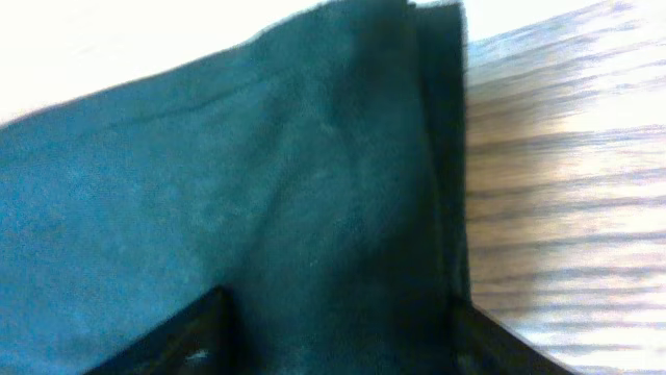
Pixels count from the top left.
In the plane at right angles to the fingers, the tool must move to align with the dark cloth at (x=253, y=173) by 2.1 centimeters left and 3.5 centimeters up.
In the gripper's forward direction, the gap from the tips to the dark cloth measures 1.4 centimeters.
